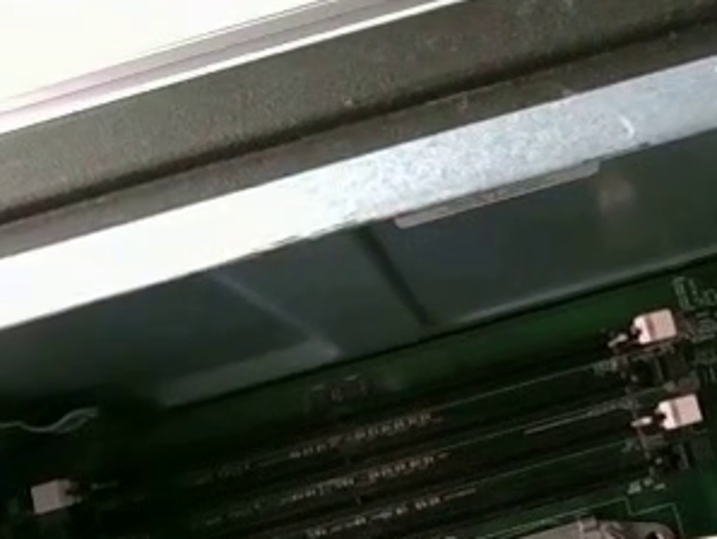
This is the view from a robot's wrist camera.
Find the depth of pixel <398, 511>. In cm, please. 23.1 cm
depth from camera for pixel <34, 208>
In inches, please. 3.8 in
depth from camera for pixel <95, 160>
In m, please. 0.096 m
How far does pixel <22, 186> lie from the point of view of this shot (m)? 0.097 m
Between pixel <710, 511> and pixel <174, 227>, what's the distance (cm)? 17.3 cm
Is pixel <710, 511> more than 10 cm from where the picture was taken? Yep
